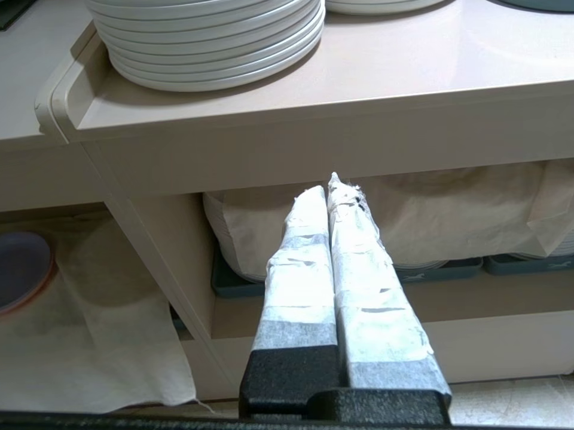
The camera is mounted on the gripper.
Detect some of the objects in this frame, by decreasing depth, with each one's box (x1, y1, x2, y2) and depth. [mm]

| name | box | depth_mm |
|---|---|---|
| dark gray tray | [211, 247, 483, 298] | 771 |
| white plate | [109, 8, 325, 73] | 387 |
| white plate | [117, 38, 319, 92] | 369 |
| white plate | [110, 25, 322, 82] | 367 |
| white plate | [96, 0, 310, 44] | 326 |
| white plate | [91, 0, 290, 32] | 319 |

